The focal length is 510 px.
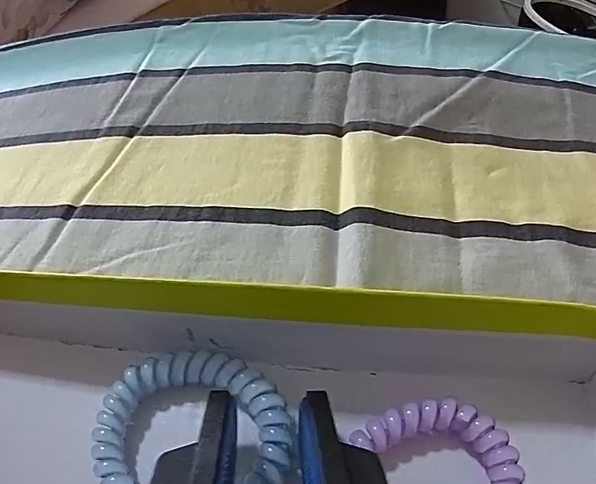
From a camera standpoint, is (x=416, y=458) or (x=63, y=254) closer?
(x=416, y=458)

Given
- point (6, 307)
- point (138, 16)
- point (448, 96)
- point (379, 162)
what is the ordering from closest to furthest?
point (6, 307)
point (379, 162)
point (448, 96)
point (138, 16)

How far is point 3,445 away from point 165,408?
5.5cm

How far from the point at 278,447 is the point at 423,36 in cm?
23.3

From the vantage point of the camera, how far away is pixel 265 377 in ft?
0.446

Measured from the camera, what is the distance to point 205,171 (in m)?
0.206

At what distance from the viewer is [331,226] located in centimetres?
18.1

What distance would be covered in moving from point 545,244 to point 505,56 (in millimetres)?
132

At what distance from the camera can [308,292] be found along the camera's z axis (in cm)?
12.3

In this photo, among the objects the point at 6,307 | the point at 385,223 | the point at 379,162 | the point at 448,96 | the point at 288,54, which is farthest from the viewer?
the point at 288,54

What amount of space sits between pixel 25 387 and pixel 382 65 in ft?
0.708

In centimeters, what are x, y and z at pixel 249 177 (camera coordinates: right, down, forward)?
(-1.9, -2.6, 20.1)

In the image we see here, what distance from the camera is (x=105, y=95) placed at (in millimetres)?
254

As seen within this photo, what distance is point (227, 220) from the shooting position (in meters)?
0.187

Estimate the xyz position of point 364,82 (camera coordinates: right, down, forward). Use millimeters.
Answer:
(33, -77, 238)

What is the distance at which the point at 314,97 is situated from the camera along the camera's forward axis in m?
0.234

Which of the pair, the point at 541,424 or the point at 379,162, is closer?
the point at 541,424

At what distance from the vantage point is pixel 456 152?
20.3cm

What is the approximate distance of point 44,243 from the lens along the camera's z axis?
0.188m

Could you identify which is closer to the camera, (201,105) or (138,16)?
(201,105)

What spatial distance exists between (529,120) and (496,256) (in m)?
0.086

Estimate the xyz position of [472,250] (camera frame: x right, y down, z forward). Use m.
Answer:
(0.061, 0.002, 0.170)

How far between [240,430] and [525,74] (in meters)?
0.222
